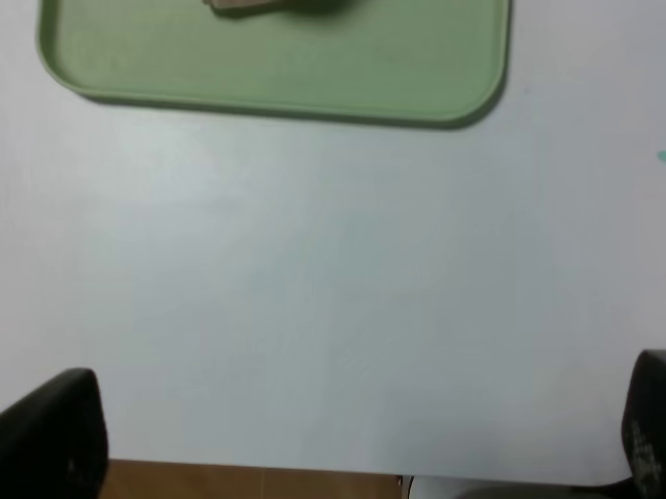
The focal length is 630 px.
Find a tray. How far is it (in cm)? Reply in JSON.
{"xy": [282, 72], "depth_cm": 37.5}
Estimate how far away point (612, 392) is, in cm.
36.0
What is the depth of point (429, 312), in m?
0.368
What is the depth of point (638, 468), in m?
0.118
